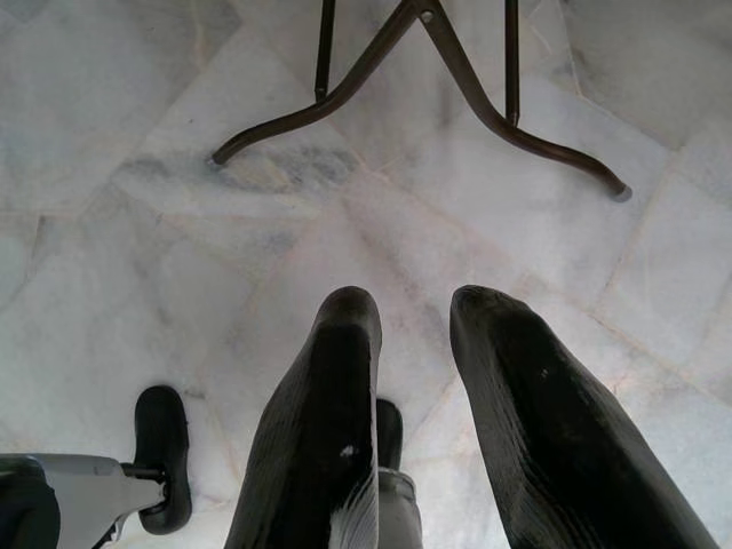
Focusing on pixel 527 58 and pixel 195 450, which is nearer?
pixel 195 450

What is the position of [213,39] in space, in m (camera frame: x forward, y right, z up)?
(0.824, -0.270, 0.414)

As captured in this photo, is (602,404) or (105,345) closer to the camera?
(602,404)

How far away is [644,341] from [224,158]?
2.267ft

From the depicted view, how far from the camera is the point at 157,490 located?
583mm

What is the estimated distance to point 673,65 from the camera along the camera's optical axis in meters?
0.781

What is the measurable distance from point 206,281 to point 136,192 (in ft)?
0.657

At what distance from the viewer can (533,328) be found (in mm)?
73

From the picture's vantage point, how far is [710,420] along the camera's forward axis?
0.643 m

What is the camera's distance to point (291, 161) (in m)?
0.757

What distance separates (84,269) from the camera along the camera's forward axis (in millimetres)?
740

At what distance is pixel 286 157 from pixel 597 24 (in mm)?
589

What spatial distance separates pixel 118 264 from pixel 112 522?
1.338ft

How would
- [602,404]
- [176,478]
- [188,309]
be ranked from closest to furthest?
[602,404] → [176,478] → [188,309]

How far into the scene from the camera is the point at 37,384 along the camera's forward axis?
706mm

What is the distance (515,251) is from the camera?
0.708 m

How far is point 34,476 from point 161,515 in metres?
0.306

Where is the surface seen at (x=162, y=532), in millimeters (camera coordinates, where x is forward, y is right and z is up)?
(619, -270, -354)

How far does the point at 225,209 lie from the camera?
2.452 ft

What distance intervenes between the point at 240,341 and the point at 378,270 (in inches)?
9.28

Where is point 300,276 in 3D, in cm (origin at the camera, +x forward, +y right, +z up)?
(71.9, -9.9, -1.0)

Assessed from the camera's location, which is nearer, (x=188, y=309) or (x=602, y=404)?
(x=602, y=404)

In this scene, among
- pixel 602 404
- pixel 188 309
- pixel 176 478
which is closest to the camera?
pixel 602 404
